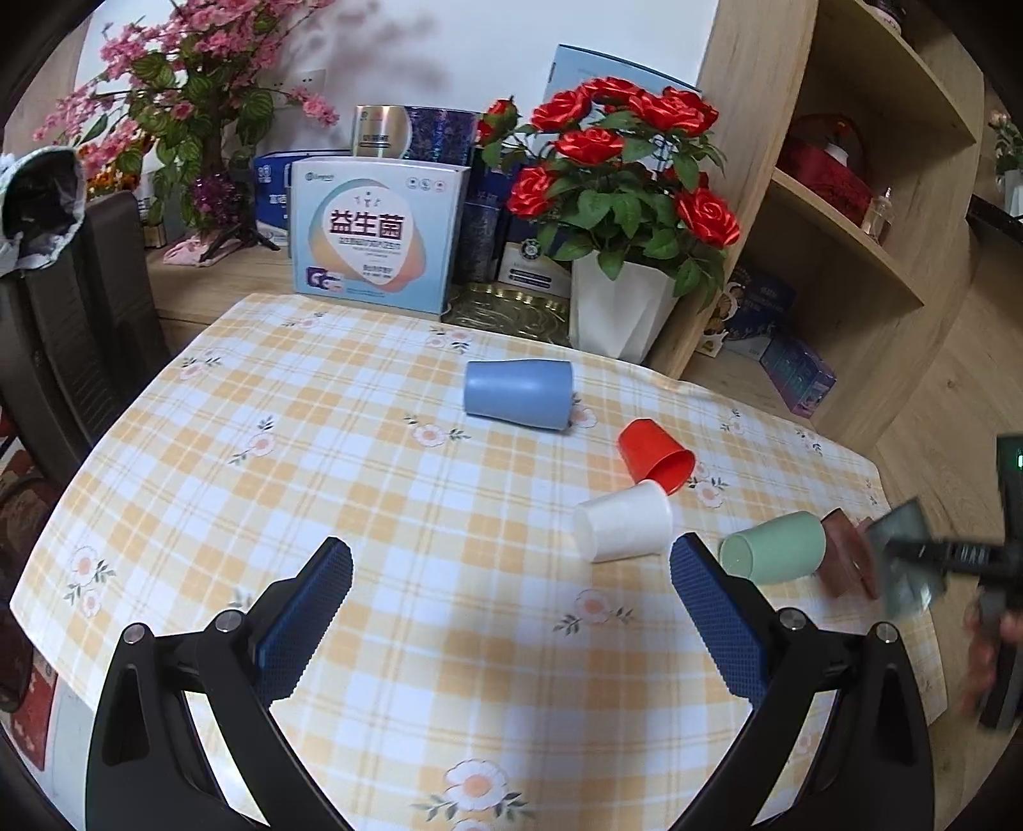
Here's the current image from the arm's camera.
[request] Order the rose pot at pixel (616, 318) and the red cup at pixel (651, 454) by distance to the camera: which is closest? Use a full sentence.
[reply] Between the rose pot at pixel (616, 318) and the red cup at pixel (651, 454), the one closer to the camera is the red cup.
[request] Along whichever side is longest, how long is the blue cup at pixel (531, 394)? Use cm. Use a full sentence.
[reply] End to end, the blue cup at pixel (531, 394) spans about 10.4 centimeters.
[request] Determine the distance from the red cup at pixel (651, 454) to the rose pot at pixel (616, 318). Use cm. Use a full sentence.
[reply] The 3D distance between the red cup at pixel (651, 454) and the rose pot at pixel (616, 318) comes to 22.3 centimeters.
[request] How wide does the hand have to open to take the blue cup at pixel (531, 394)? Use cm. Use a full sentence.
[reply] The estimated width of the blue cup at pixel (531, 394) is 6.3 centimeters.
